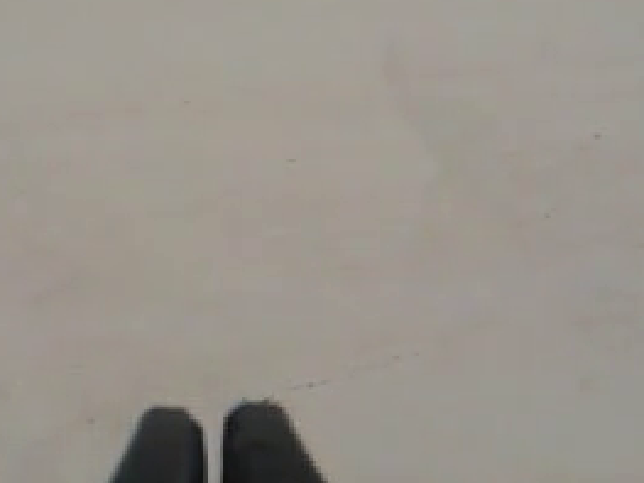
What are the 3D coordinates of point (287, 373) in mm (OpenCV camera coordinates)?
(-10, 38, 350)

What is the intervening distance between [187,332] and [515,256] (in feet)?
0.357

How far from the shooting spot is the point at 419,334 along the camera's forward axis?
1.194 feet

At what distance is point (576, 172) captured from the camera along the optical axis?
42.9cm

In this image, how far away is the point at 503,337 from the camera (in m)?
0.364

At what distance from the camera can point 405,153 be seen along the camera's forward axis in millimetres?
437

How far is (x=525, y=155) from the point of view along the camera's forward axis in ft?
1.431

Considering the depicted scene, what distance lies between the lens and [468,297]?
378 mm

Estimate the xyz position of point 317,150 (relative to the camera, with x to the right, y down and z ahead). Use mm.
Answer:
(-2, -33, 436)

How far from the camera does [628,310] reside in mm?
374

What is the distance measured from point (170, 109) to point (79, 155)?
44mm

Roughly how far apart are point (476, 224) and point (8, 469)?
172mm

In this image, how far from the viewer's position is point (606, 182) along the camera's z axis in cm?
42.4

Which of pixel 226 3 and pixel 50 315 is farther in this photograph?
pixel 226 3

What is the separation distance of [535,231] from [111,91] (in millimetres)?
174

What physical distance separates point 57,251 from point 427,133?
5.65 inches

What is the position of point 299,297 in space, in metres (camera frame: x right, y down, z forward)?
(-0.007, 0.017, 0.375)

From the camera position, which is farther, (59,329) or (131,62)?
(131,62)

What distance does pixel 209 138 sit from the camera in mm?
443

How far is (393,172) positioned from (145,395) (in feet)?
0.435
